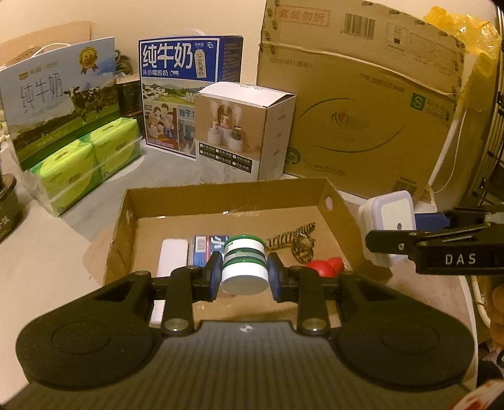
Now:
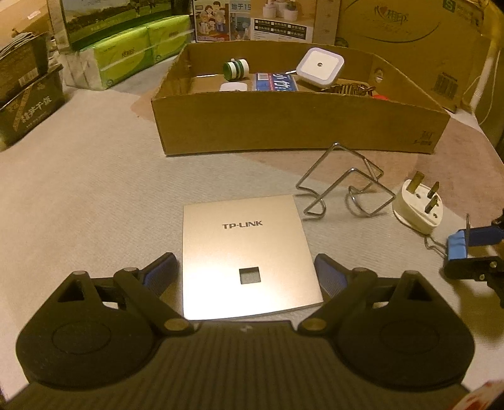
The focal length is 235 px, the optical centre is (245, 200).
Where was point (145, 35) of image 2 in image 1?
[91, 154]
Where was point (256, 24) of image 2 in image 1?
[200, 148]
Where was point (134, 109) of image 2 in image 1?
[85, 264]
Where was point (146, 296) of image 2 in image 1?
on the gripper
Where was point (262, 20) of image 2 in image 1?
[207, 145]
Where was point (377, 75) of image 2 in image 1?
[327, 202]
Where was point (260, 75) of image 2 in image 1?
[198, 239]
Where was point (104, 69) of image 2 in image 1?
[52, 200]
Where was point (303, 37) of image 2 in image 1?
[248, 170]
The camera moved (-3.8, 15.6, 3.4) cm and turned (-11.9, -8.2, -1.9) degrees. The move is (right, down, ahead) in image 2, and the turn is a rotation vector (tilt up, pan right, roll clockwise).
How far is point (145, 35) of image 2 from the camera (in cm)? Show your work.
Match in image 1: (91, 154)
Lens distortion: too large to triangulate
Depth ~ 35.9 cm
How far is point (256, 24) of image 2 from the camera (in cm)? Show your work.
Match in image 1: (200, 148)
Lens distortion: too large to triangulate
Depth ~ 35.6 cm
